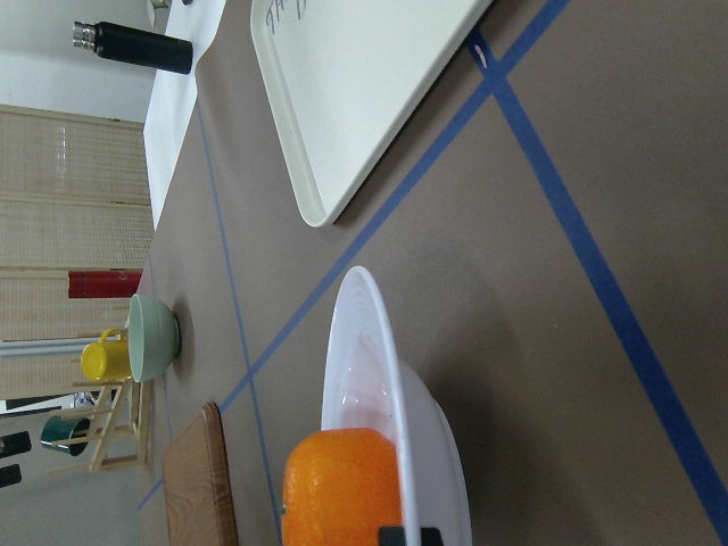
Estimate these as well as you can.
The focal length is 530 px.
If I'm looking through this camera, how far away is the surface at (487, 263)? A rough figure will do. 259 millimeters
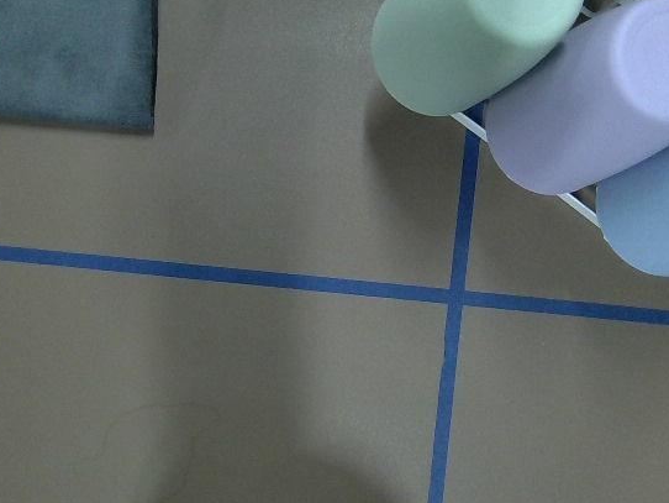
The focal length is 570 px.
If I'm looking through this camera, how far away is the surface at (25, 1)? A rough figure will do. 386 millimeters
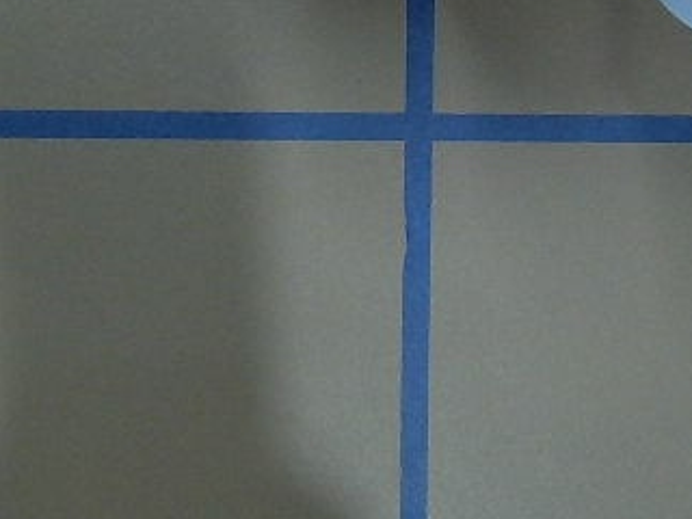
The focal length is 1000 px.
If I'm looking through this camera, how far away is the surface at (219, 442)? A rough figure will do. 377 millimeters
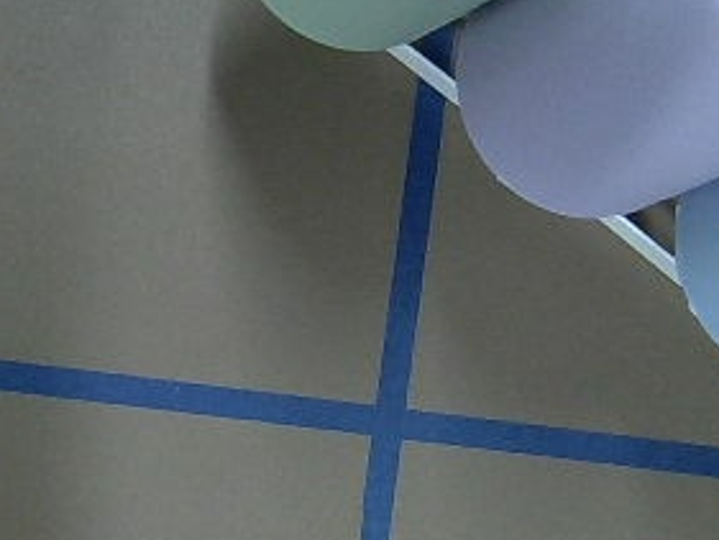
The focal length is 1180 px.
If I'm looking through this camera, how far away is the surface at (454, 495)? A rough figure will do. 392 millimeters
